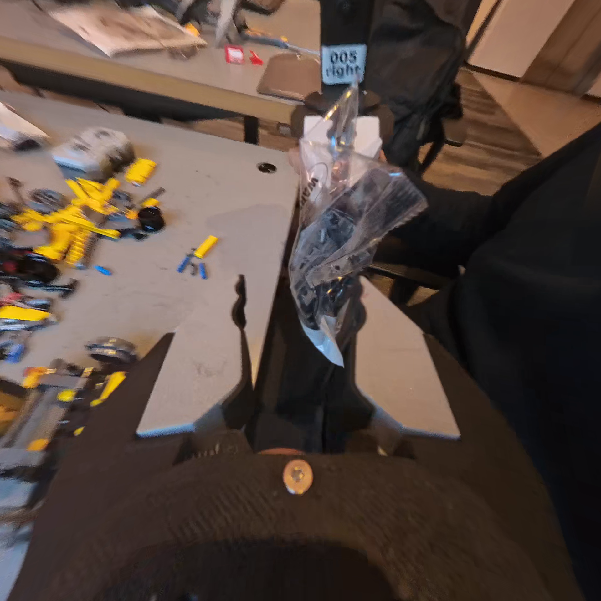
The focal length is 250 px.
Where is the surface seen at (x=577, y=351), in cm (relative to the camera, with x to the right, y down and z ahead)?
(16.8, 3.1, 15.3)

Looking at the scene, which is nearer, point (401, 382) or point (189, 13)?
point (401, 382)

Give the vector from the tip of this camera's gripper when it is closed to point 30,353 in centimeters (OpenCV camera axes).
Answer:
(-24.4, 6.3, 7.6)

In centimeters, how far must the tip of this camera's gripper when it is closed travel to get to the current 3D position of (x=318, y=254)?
1.7

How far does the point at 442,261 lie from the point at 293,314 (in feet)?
0.905

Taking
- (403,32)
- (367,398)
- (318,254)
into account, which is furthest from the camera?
(403,32)

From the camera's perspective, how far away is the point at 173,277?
298mm

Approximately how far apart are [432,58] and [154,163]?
2.666 ft

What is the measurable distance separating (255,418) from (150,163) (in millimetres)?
419

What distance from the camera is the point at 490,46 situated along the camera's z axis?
3.952 m

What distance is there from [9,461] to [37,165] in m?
0.421

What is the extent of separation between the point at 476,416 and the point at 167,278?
312 mm

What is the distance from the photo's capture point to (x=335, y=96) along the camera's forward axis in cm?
24.2

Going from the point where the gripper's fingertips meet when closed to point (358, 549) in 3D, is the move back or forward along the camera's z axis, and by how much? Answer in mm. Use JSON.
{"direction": "back", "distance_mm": 111}

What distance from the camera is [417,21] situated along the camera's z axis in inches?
28.08

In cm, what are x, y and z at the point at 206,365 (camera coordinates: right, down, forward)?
(-2.9, 2.0, 7.9)

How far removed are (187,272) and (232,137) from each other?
5.761 ft

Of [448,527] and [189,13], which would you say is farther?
[189,13]

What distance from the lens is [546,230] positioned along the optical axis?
205 millimetres

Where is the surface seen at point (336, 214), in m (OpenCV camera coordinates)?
(0.020, -0.047, 0.138)

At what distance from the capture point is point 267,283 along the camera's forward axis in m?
0.315

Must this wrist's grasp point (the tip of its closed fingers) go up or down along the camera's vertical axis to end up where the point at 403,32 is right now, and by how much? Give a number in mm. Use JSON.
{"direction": "up", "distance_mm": 756}

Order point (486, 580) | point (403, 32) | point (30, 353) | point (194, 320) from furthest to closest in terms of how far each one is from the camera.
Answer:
point (403, 32)
point (30, 353)
point (194, 320)
point (486, 580)

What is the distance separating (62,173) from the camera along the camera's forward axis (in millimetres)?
370

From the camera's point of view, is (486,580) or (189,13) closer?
(486,580)

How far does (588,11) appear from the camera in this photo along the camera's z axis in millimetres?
3747

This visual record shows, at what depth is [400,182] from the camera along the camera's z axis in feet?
0.384
